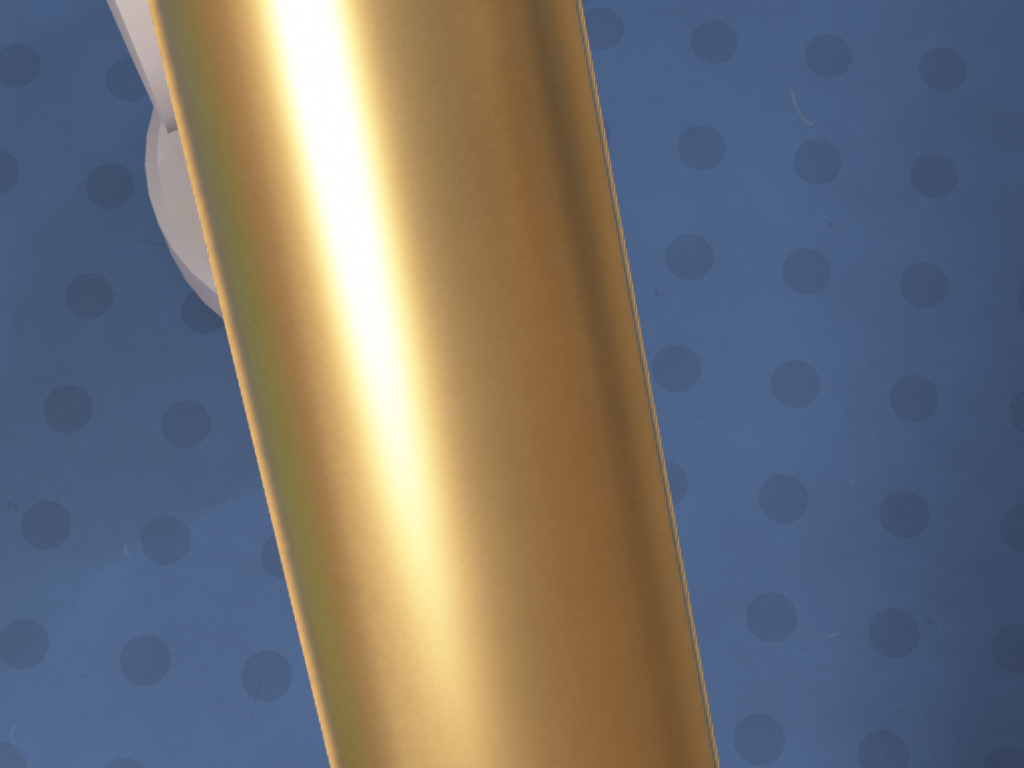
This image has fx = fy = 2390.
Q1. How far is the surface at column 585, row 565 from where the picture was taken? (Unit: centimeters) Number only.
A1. 35.1

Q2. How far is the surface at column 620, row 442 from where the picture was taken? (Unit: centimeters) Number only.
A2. 35.3

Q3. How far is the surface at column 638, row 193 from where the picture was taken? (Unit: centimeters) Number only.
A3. 72.0

